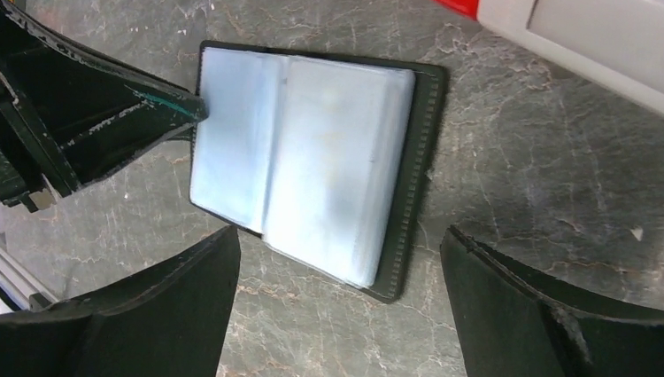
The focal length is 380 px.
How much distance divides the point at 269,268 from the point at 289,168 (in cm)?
6.8

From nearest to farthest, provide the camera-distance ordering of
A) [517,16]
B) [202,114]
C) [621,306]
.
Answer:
[621,306] → [517,16] → [202,114]

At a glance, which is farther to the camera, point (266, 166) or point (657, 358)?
point (266, 166)

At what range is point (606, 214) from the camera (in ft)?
0.399

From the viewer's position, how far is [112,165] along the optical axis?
198 mm

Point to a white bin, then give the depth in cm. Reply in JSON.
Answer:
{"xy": [608, 29], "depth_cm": 8.5}

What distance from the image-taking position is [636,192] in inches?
4.58

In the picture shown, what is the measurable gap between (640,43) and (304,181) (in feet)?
0.440

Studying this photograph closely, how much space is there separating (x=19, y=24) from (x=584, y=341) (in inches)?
8.13

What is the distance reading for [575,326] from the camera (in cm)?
6.1

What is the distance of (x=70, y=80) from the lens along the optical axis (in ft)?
0.570

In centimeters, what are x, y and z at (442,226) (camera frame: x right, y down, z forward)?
(4.6, 1.6, 15.7)

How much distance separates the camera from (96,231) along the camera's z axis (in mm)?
369

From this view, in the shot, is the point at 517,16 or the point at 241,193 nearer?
the point at 517,16

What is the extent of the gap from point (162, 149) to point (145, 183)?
39 mm

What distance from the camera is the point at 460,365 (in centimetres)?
15.9

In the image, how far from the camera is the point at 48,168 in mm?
171

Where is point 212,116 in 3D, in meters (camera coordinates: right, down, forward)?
(-0.069, -0.042, 0.226)
